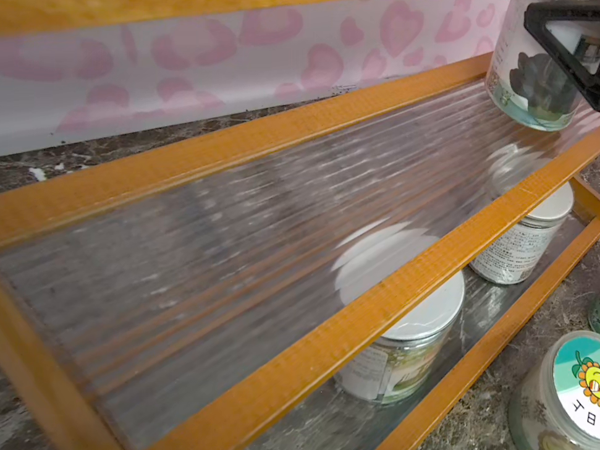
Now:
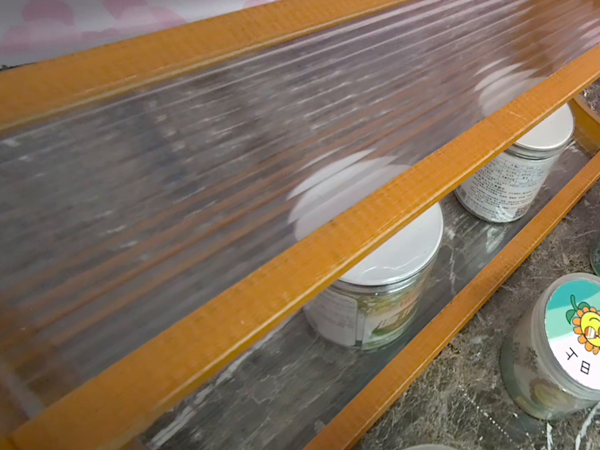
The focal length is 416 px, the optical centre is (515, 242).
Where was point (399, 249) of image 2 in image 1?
[429, 307]
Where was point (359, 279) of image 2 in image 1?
[394, 334]
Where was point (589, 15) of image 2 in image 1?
[584, 105]
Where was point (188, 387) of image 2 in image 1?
[268, 424]
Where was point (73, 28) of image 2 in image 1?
[127, 109]
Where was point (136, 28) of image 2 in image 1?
[181, 109]
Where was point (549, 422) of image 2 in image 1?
out of view
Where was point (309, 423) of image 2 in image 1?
out of view
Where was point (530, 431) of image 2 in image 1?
out of view
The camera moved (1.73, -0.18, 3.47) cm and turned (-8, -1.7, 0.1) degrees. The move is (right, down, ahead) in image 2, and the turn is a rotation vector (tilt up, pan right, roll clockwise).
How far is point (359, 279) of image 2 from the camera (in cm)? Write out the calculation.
Same point in image 1: (394, 334)
Lens distortion: small, but non-square pixels can throw off triangulation
Depth by eye ~ 21.9 cm
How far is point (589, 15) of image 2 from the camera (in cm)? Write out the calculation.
Same point in image 1: (584, 105)
Lens distortion: small, but non-square pixels can throw off triangulation
Depth by eye ~ 36.5 cm
